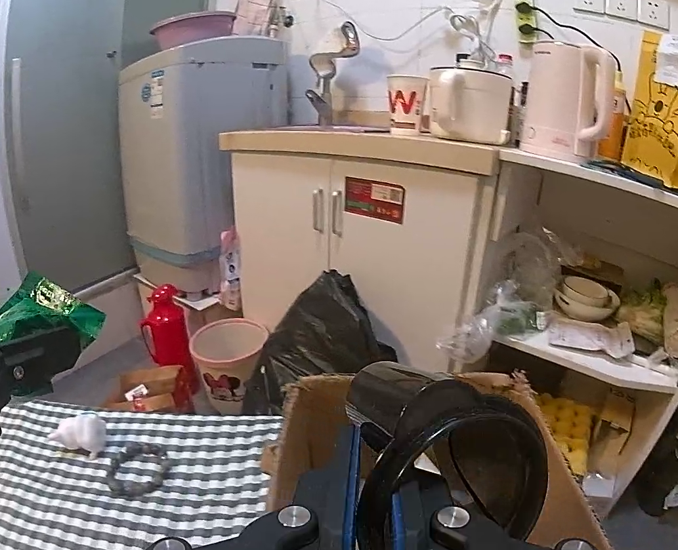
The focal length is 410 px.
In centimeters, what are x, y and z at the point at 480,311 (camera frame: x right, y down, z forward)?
(28.4, 6.9, 78.4)

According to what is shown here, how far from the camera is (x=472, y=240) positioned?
2.387 ft

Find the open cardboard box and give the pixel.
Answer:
(299, 417)

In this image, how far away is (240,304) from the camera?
1.245 meters

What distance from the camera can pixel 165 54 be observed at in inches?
37.11

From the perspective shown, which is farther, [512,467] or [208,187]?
[208,187]

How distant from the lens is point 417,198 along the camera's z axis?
76.4cm

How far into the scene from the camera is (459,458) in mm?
112

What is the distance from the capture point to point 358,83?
1.219 meters

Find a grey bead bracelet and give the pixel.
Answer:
(138, 470)

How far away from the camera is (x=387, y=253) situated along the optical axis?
84.9 centimetres

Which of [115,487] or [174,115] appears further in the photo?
[174,115]

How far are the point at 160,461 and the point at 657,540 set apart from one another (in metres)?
1.149

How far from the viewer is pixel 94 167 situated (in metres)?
1.247

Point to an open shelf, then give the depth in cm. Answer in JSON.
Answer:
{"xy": [590, 360], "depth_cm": 66.7}

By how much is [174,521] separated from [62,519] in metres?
0.136

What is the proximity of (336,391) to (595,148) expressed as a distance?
28.35 inches

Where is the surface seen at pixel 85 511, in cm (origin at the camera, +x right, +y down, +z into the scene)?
(-27.2, 23.0, 30.7)

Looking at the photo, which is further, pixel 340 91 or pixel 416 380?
pixel 340 91

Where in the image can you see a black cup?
[436,455]

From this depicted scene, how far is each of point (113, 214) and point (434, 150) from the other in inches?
47.87
